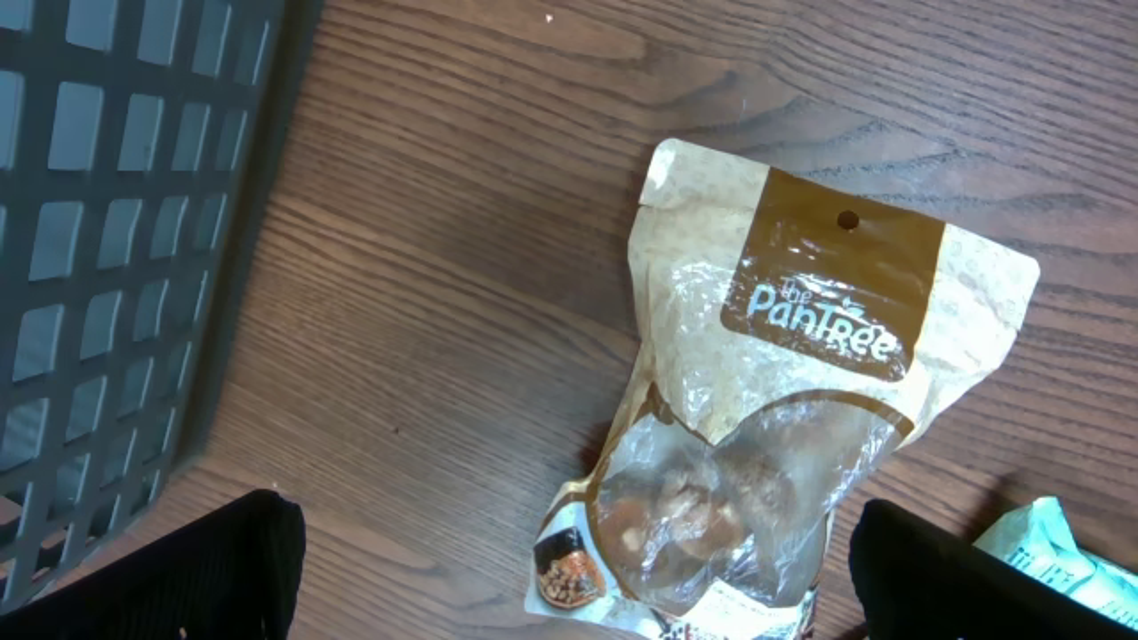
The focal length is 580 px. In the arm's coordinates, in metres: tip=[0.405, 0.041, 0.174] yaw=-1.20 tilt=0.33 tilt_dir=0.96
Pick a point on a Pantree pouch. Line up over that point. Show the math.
Pantree pouch: at (831, 308)
Spot straight below the gripper: (638, 337)
Gap right in the image ~ 0.072 m
Gap up in the image ~ 0.019 m
Image right, in the arm's axes = (cos(yaw), sin(yaw)) = (cos(-1.20), sin(-1.20)) = (0.362, -0.932)
Image up, in the arm's axes = (-sin(yaw), cos(yaw)) = (0.932, 0.362)
Move = gap right * image right + gap up * image up = 0.072 * (0.362, -0.932) + 0.019 * (0.932, 0.362) = (0.044, -0.060) m
New position = tip + move = (0.405, 0.041) + (0.044, -0.060) = (0.449, -0.019) m
Distance to move = sqrt(0.044**2 + (-0.060)**2) = 0.074 m
Lined up before the move (within 0.02 m)? 0.074 >= 0.02, so no
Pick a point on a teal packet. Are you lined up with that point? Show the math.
Teal packet: at (1028, 539)
Spot straight below the gripper: (638, 337)
Gap right in the image ~ 0.157 m
Gap up in the image ~ -0.072 m
Image right, in the arm's axes = (cos(yaw), sin(yaw)) = (cos(-1.20), sin(-1.20)) = (0.362, -0.932)
Image up, in the arm's axes = (-sin(yaw), cos(yaw)) = (0.932, 0.362)
Move = gap right * image right + gap up * image up = 0.157 * (0.362, -0.932) + (-0.072) * (0.932, 0.362) = (-0.010, -0.172) m
New position = tip + move = (0.405, 0.041) + (-0.010, -0.172) = (0.395, -0.131) m
Distance to move = sqrt((-0.010)**2 + (-0.172)**2) = 0.172 m
Lined up (within 0.02 m)? 0.172 >= 0.02, so no
